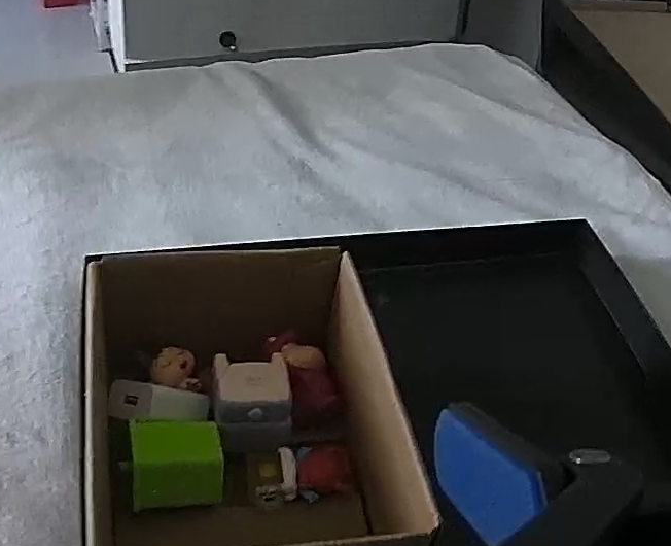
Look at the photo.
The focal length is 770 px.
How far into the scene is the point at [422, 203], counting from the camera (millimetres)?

Approximately 711 millimetres

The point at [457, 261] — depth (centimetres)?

Approximately 62.6 centimetres

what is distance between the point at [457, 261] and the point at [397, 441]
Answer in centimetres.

Approximately 27.3 centimetres

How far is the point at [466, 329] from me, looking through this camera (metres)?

Approximately 0.574 metres

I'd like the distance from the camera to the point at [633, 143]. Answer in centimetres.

Approximately 88.9 centimetres

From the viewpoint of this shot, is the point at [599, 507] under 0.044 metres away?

No

